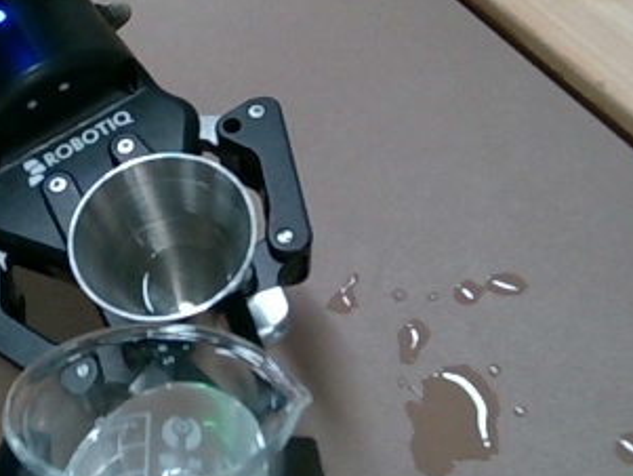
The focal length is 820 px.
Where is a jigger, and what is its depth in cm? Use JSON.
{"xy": [154, 230], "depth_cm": 22.0}
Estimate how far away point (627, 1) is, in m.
0.348
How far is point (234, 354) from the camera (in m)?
0.171
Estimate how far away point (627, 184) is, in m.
0.328
